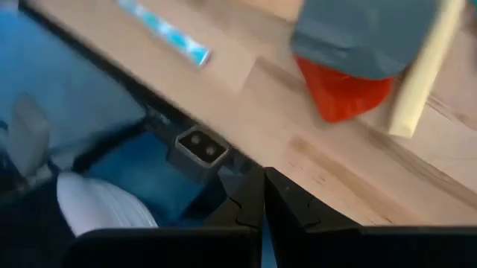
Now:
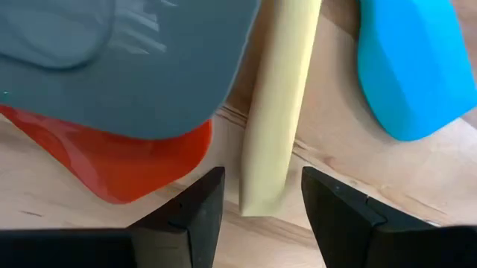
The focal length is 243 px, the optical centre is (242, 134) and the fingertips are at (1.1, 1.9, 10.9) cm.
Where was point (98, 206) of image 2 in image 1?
[316, 129]
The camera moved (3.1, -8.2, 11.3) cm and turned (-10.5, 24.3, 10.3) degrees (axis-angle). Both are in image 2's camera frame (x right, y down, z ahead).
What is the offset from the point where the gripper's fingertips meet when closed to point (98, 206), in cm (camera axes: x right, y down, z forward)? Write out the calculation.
Same point in image 1: (316, 129)
Lens distortion: small
With the camera's turn undone = (316, 129) rotated by (10.5, -24.3, -10.3) degrees = (205, 80)
Shift in y = 80 - 206 = -126 px
Pixels from centre = 80 - 134 = -54 px
Depth = (focal length × move down - pixels from centre × move ahead) / shift = (243 × (-8.2) - (-54) × 11.3) / (-126) = (-1992.6 - (-610.2)) / (-126) = -1382.4 / (-126) = 11.0 cm
Right of the camera = (x - centre x) × depth / focal length = (98 - 242) × 11.0 / 243 = -6.5 cm
Down from the camera = (y - centre y) × depth / focal length = (206 - 134) × 11.0 / 243 = 3.3 cm
Offset = (right, down, depth) - fingertips = (-6.5, 3.3, 11.0) - (1.1, 1.9, 10.9) = (-7.6, 1.4, 0.1) cm
Would closing now pinch that exact spot? no
